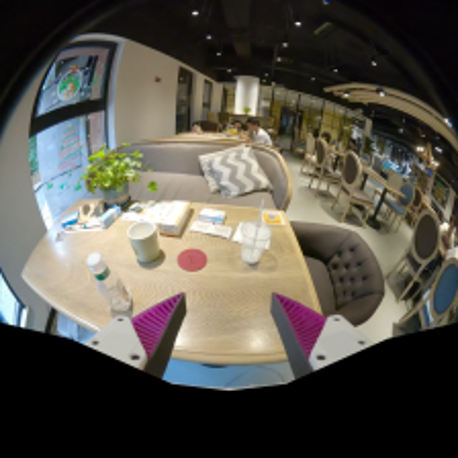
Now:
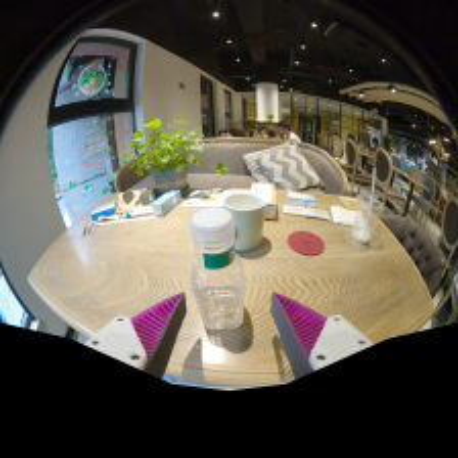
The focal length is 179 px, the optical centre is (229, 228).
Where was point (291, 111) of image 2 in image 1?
[271, 104]
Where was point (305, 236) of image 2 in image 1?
[194, 253]
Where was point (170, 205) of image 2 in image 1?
[112, 219]
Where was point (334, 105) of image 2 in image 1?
[317, 101]
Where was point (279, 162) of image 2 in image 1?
[228, 166]
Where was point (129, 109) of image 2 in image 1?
[103, 108]
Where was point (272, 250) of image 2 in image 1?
[164, 263]
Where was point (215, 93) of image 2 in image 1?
[194, 84]
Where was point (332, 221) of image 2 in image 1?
[230, 240]
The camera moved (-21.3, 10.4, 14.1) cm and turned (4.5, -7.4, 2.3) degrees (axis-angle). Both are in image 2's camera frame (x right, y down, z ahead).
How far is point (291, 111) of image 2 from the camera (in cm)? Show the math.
Match in image 1: (271, 104)
Lens distortion: too large to triangulate
Depth by eye ≈ 481.3 cm
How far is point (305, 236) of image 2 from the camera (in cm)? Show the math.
Match in image 1: (194, 253)
Lens distortion: too large to triangulate
Depth by eye ≈ 40.1 cm
